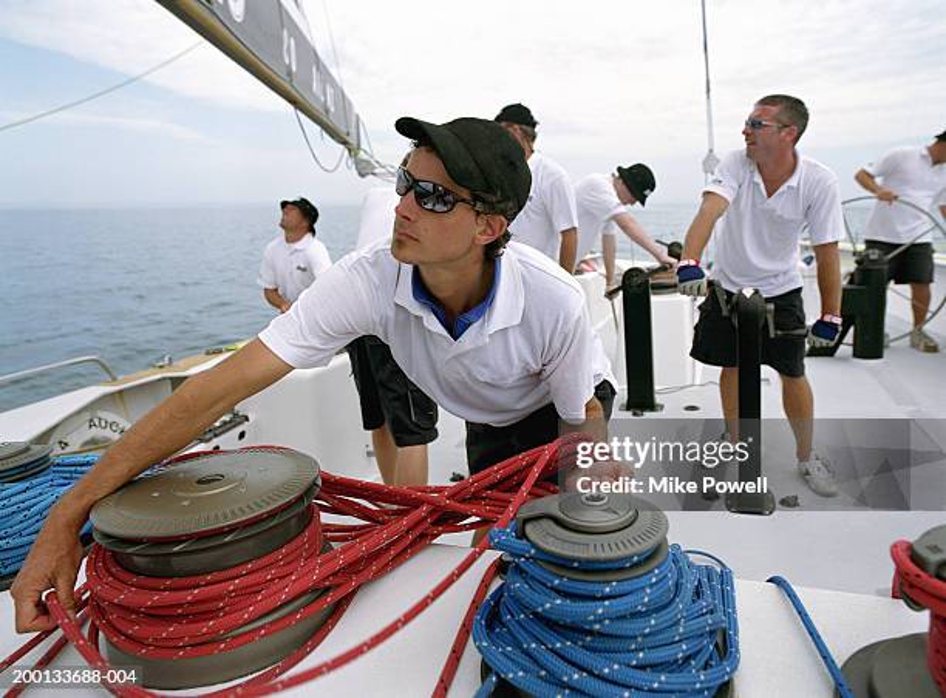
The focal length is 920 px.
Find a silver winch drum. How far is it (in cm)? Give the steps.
Location: (214, 539)
Edge pixels: (183, 687), (232, 453)
Size in pixels = sqrt((232 - 183)^2 + (687 - 453)^2) = 239 px
Actual size: about 27.3 cm
Distance from the camera = focal length * actual size / size in pixels = 920 * 27.3 / 239 = 105.1 cm
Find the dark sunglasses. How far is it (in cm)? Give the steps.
Location: (432, 193)
Edge pixels: (394, 181), (486, 212)
Size in pixels = sqrt((486 - 394)^2 + (212 - 181)^2) = 97 px
Actual size: about 13.6 cm
Distance from the camera = focal length * actual size / size in pixels = 920 * 13.6 / 97 = 129.0 cm
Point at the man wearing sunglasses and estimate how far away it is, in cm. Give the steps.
Location: (405, 303)
Edge pixels: (16, 581), (544, 257)
Size in pixels = sqrt((544 - 16)^2 + (581 - 257)^2) = 619 px
Actual size: about 96.4 cm
Distance from the camera = focal length * actual size / size in pixels = 920 * 96.4 / 619 = 143.3 cm
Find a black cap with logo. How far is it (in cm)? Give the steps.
Location: (478, 159)
Edge pixels: (404, 116), (527, 195)
Size in pixels = sqrt((527 - 404)^2 + (195 - 116)^2) = 146 px
Actual size: about 20.6 cm
Distance from the camera = focal length * actual size / size in pixels = 920 * 20.6 / 146 = 129.8 cm
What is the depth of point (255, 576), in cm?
104.3
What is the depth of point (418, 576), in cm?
119.0
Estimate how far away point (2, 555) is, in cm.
128.4
